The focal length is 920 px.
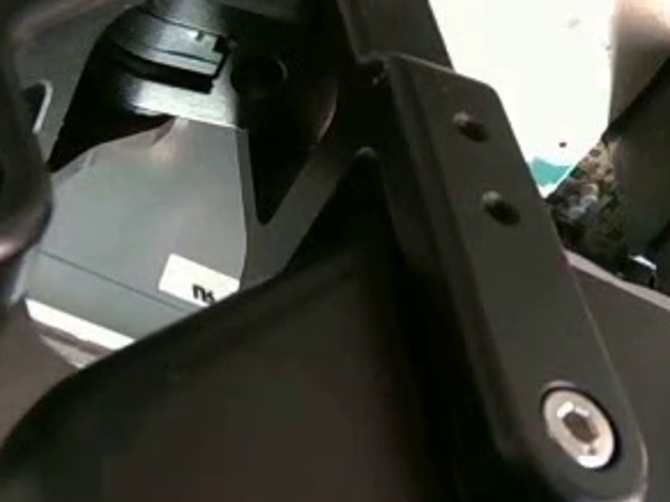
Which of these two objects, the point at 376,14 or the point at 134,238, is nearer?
the point at 376,14

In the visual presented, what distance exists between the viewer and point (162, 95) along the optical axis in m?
0.119

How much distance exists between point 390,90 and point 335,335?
0.028 metres

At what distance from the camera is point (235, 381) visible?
0.070 meters

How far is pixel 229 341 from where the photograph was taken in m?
0.073

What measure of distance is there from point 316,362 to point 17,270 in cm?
2.3

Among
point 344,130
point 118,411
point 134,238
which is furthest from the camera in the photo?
point 134,238

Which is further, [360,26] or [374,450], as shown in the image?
[360,26]

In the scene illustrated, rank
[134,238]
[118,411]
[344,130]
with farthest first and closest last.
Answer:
[134,238]
[344,130]
[118,411]

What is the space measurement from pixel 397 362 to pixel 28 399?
0.093 ft

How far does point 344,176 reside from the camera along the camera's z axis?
0.102 metres

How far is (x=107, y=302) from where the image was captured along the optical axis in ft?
0.971

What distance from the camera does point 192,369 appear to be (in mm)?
70

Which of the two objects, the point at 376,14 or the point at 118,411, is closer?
the point at 118,411

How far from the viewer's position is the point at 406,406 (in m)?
0.074

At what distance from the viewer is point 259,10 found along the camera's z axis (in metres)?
0.112

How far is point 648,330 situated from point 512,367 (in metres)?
0.029

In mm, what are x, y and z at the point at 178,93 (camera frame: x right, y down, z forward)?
(-19, -20, 119)

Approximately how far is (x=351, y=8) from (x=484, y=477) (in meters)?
0.061

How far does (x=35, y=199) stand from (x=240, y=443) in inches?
0.92

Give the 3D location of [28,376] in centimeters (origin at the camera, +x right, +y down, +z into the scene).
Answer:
(-2.3, 1.0, 7.5)

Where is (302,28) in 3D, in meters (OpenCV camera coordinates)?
(-0.004, -0.028, 0.114)

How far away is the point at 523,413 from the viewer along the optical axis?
0.067 m
